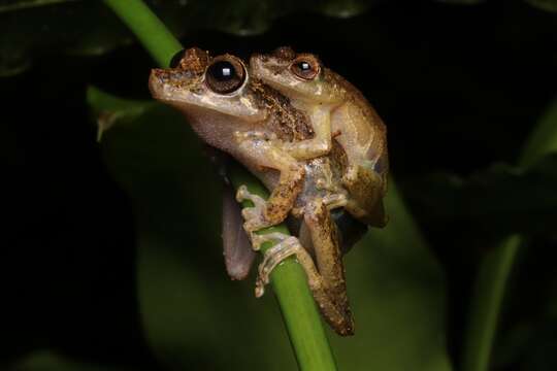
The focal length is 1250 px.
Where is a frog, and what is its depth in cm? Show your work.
Position in the image: (274, 165)
Endpoints: (194, 47), (353, 332)
Apparent span = √((353 - 194)² + (332 - 47)²) = 326 px
Physical span ≈ 4.2 cm
Distance = focal length × physical span / apparent span = 1250 × 4.2 / 326 = 16.1 cm
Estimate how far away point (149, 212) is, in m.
0.186
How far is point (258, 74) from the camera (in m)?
0.164
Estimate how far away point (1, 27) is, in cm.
19.0
